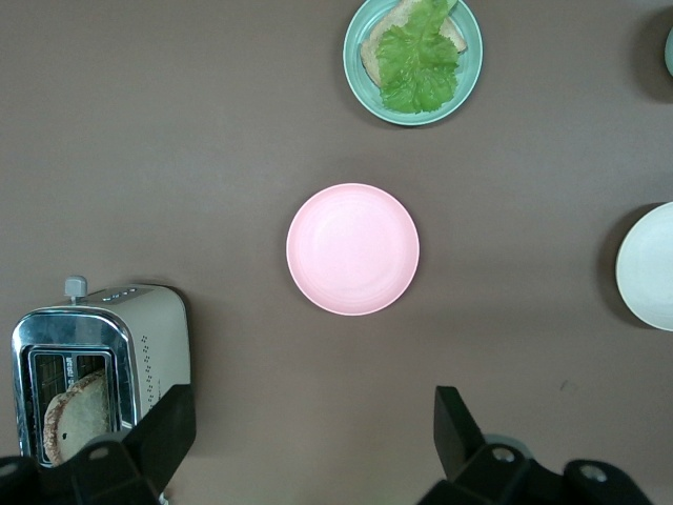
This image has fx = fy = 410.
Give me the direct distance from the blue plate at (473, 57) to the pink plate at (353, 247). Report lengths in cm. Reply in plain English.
The blue plate at (473, 57) and the pink plate at (353, 247) sit about 32.6 cm from each other.
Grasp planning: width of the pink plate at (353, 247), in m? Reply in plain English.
The pink plate at (353, 247) has a width of 0.198 m.
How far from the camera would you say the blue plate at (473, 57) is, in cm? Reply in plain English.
From the lens, the blue plate at (473, 57) is about 58.1 cm away.
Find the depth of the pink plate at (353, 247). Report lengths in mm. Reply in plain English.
The pink plate at (353, 247) appears at a camera distance of 636 mm.
